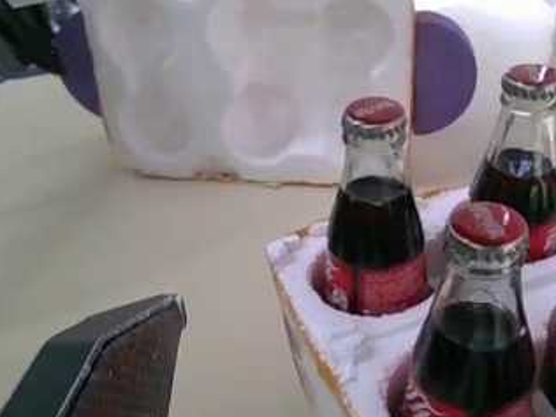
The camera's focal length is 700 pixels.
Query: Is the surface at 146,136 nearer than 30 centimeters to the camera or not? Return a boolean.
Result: False
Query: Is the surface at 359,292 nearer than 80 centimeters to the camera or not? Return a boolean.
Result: True
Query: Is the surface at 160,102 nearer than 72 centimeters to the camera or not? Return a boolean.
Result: True
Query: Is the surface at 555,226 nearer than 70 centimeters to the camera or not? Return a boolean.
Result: True
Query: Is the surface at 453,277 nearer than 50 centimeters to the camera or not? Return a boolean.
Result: True
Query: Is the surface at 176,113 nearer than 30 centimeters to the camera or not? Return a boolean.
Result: False
